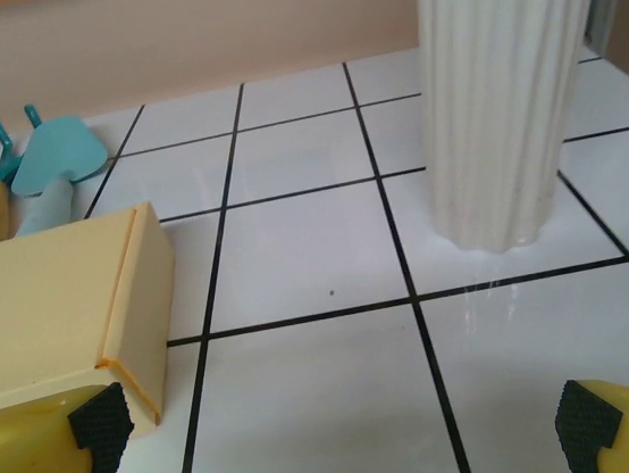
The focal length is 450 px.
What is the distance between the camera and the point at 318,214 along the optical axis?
265mm

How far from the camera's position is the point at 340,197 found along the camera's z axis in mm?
273

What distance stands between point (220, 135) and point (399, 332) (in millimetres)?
241

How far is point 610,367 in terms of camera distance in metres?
0.162

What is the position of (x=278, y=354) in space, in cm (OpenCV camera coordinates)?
(-1.6, 5.2, 19.7)

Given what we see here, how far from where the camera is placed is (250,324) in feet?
0.700

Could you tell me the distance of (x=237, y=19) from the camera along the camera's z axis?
1.420 feet

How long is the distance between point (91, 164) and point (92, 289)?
19.4 centimetres

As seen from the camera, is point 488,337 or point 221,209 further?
point 221,209

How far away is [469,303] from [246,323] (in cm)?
10.3

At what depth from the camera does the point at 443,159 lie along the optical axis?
0.648 ft

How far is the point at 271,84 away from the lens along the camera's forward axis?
1.383 feet

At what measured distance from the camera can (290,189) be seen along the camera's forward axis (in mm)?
290

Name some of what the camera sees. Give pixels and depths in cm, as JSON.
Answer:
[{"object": "vase", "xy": [503, 101], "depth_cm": 16.5}]

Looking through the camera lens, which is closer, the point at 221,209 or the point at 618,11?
the point at 221,209

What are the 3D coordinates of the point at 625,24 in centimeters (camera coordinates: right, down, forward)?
(27.3, -18.6, 38.2)

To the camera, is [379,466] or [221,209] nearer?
[379,466]

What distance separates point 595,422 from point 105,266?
0.190 m
